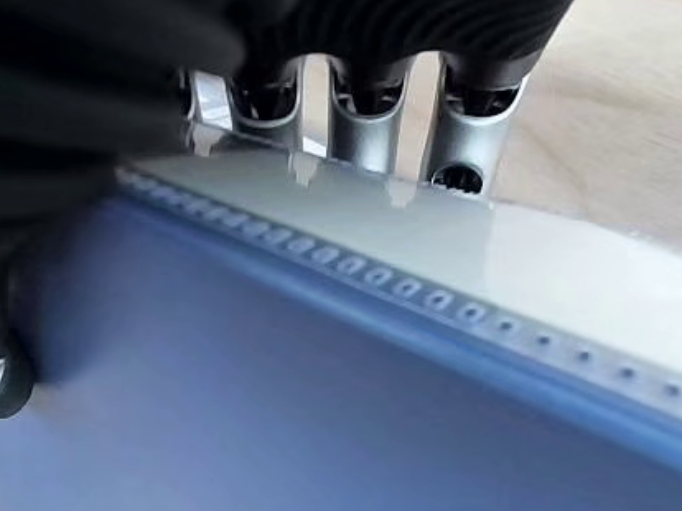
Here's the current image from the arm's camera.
> how far the spot at pixel [78, 297] from the spot at pixel [496, 206]
I need it in cm.
Going straight from the spot at pixel [78, 297] to the spot at pixel [496, 206] covers 6.5 cm.
> How far does the spot at pixel [239, 398] lie from the point of view of this shot? I need it in cm.
In this image, the depth of the spot at pixel [239, 398] is roughly 7.2 cm.
> Give me the depth of the spot at pixel [496, 206]. I need it in cm.
The z-distance from the camera to the spot at pixel [496, 206] is 7.8 cm.
> How far back from the lens is the spot at pixel [22, 276]? I need it in cm.
The spot at pixel [22, 276] is at a depth of 8.1 cm.
> How much distance separates the camera from the spot at pixel [163, 478]? I need it in cm.
Measured from the camera, the spot at pixel [163, 478] is 8.5 cm away.
